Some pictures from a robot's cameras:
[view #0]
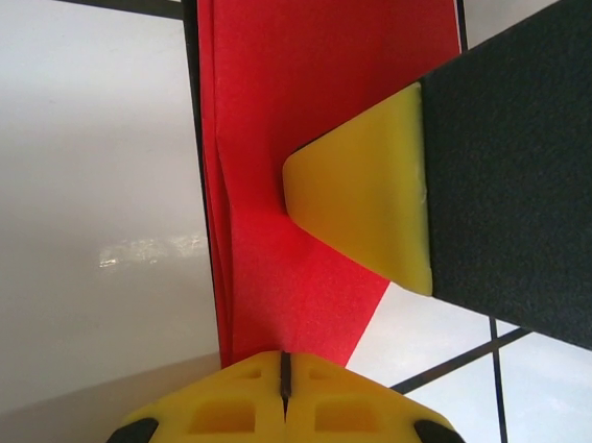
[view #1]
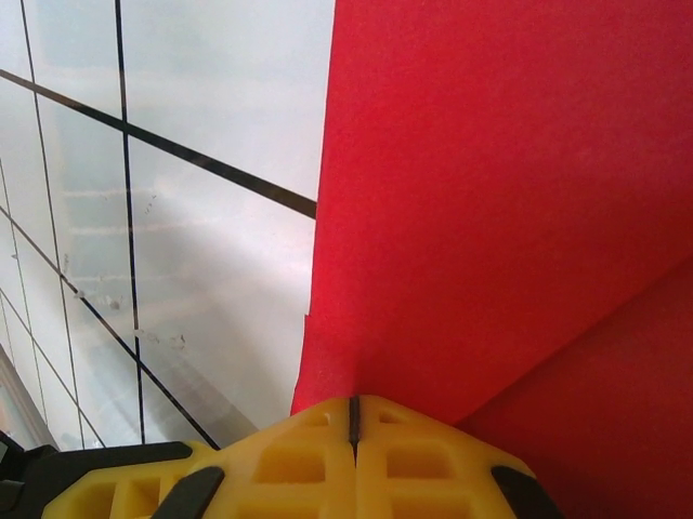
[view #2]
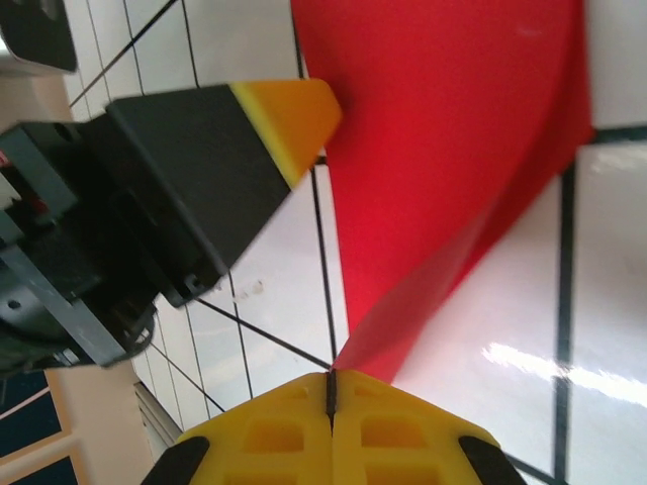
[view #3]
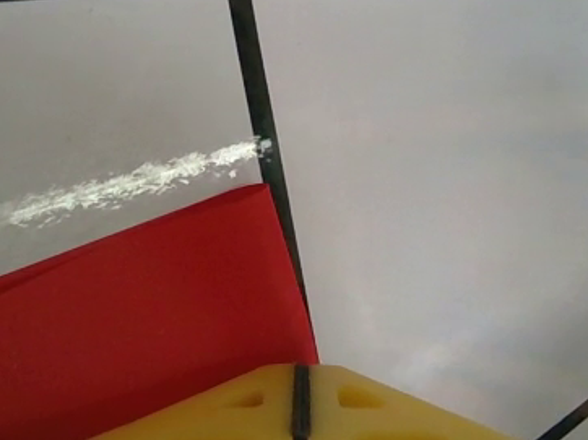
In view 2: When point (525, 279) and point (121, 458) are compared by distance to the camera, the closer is point (525, 279).
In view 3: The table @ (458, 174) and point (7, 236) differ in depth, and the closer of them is point (7, 236).
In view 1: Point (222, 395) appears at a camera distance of 14.1 centimetres.
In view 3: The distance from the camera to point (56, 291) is 7.8 centimetres.
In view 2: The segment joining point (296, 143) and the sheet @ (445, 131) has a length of 4.5 centimetres.
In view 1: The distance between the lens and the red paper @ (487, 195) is 6.5 centimetres.
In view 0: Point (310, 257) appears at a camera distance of 10.3 centimetres.
